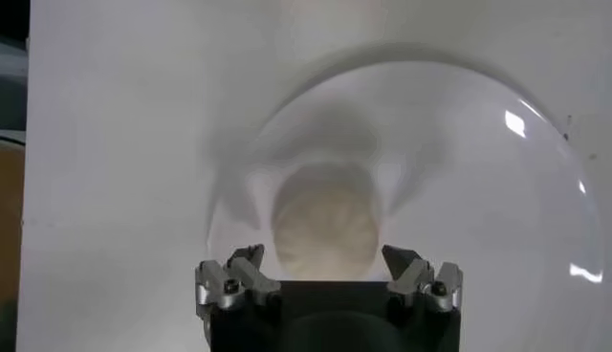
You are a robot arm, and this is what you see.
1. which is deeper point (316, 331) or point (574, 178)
Point (574, 178)
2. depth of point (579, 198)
25.5 cm
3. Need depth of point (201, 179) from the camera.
24.8 cm
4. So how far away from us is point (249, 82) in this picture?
24.9 cm
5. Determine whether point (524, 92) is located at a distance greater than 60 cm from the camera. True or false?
False
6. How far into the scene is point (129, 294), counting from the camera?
24.6 cm
